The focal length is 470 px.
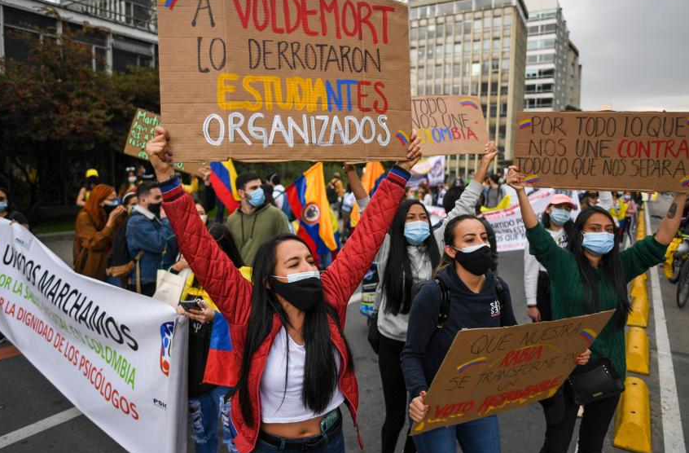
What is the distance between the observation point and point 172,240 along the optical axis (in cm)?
382

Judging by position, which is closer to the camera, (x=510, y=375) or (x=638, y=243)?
(x=510, y=375)

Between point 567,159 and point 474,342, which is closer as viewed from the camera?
point 474,342

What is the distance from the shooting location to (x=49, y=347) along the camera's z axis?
13.1 ft

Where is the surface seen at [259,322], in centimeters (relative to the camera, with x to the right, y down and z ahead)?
(-35, 40, 197)

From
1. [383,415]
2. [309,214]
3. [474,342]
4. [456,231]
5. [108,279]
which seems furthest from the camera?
[309,214]

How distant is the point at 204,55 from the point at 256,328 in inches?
47.6

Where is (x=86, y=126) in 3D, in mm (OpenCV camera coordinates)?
(-7080, -2740, 12880)

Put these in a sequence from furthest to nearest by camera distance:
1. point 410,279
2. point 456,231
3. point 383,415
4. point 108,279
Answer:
point 108,279 > point 383,415 > point 410,279 > point 456,231

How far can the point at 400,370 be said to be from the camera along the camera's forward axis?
3053 mm

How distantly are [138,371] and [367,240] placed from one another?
176cm

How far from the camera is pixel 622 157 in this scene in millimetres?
3202

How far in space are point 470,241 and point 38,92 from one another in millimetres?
13636

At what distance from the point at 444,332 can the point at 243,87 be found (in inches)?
60.5

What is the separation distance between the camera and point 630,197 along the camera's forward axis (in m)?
13.0

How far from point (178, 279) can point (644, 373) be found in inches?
183

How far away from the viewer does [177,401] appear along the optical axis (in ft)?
8.86

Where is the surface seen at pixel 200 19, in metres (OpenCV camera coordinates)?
(-0.63, -0.91, 2.05)

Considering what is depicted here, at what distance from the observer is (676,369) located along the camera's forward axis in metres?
5.09

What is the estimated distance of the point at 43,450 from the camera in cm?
340

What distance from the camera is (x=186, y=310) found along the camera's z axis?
266 centimetres

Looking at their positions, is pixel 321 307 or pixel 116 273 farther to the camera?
pixel 116 273

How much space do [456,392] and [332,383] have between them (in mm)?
582
